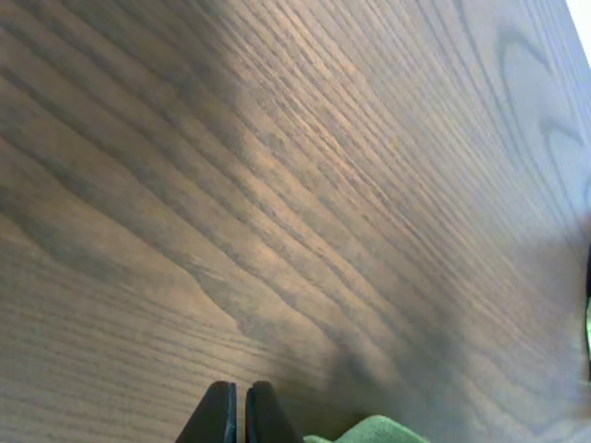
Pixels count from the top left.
Seen from the camera, the surface at 412,397 lies at a depth of 0.306 m.
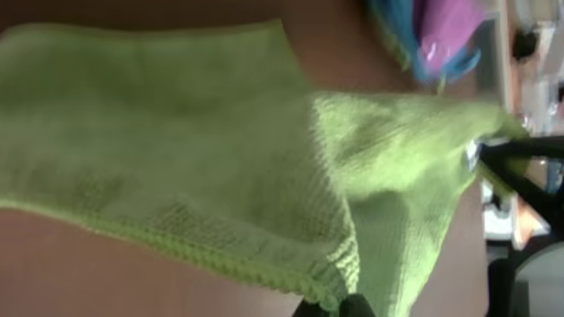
Seen from the camera, the surface at 143,3 lies at a depth of 0.312 m.
